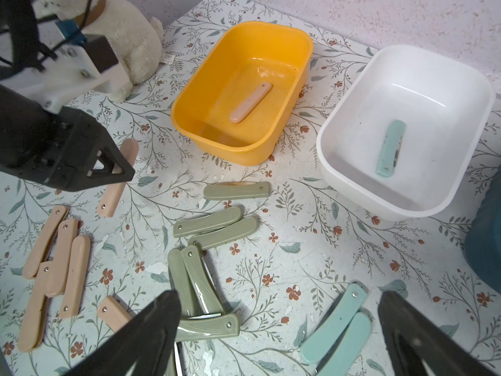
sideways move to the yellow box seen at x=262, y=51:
1.5in left.
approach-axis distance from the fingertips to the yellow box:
16.4in.
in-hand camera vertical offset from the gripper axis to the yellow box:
4.8in up.
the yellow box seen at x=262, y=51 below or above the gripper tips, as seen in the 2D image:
Above.
